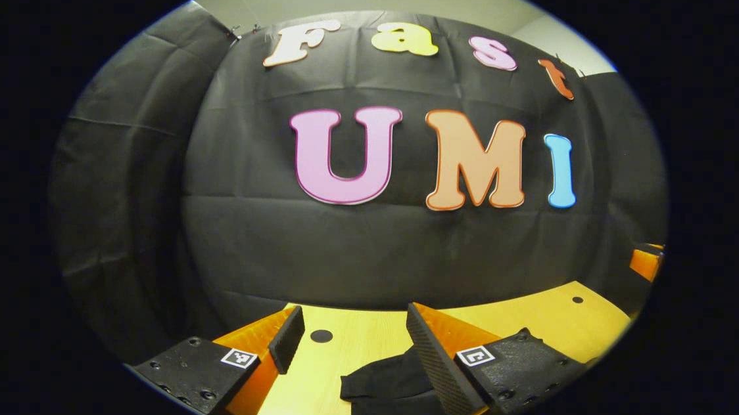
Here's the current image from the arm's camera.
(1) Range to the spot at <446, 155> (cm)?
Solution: 48.4 cm
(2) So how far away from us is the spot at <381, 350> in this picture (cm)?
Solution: 33.0 cm
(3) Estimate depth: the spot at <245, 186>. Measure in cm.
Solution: 51.1 cm
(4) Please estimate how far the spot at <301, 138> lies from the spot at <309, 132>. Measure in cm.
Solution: 2.9 cm
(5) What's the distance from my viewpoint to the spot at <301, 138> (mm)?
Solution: 508 mm
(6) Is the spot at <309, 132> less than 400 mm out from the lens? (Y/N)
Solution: N
